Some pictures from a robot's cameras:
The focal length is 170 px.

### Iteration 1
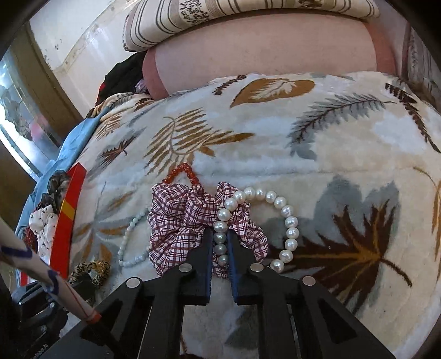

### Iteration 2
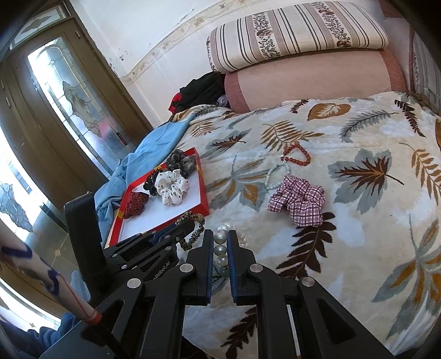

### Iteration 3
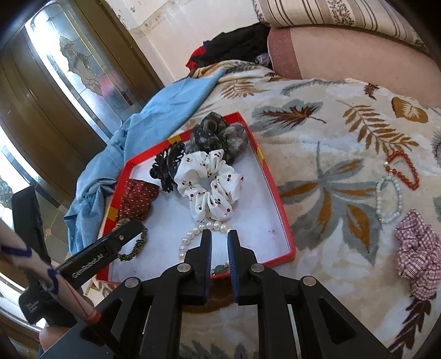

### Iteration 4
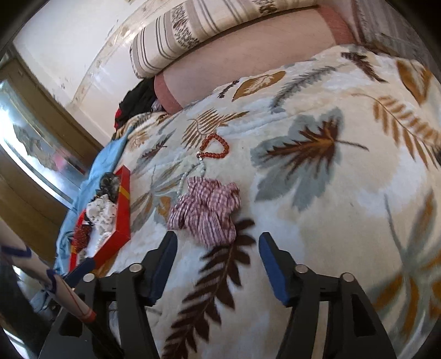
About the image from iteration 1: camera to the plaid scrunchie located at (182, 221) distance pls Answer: Around 12.3 cm
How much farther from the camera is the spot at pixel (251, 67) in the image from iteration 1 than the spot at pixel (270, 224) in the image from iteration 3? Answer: 16.5 cm
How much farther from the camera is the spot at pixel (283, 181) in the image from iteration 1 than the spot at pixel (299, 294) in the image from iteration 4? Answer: 7.7 cm
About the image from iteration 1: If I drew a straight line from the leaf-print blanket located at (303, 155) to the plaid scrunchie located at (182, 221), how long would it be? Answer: Around 12.3 cm
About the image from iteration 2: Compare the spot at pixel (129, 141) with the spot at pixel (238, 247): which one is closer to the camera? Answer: The spot at pixel (238, 247)
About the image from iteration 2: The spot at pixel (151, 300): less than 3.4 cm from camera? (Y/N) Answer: N
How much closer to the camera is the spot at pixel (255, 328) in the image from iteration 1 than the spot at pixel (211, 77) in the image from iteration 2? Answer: 67.5 cm
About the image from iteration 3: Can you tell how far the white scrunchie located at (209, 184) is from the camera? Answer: Around 20.0 cm
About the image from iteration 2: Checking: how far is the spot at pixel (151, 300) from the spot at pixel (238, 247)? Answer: Around 5.8 cm
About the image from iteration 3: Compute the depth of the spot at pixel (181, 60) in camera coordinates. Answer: Around 86.6 cm
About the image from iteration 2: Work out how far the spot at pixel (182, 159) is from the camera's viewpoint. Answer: Around 44.8 cm
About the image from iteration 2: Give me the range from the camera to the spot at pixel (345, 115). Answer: Around 32.0 cm
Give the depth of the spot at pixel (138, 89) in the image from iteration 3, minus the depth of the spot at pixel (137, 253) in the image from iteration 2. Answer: 71.5 cm
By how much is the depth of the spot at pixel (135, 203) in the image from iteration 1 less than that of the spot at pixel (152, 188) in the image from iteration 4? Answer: 12.7 cm
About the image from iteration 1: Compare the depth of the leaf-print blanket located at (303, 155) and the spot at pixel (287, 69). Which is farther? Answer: The spot at pixel (287, 69)
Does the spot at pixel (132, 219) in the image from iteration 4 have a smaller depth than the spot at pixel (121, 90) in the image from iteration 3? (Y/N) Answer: Y
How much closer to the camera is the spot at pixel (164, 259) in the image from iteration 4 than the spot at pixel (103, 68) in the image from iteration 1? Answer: 53.9 cm
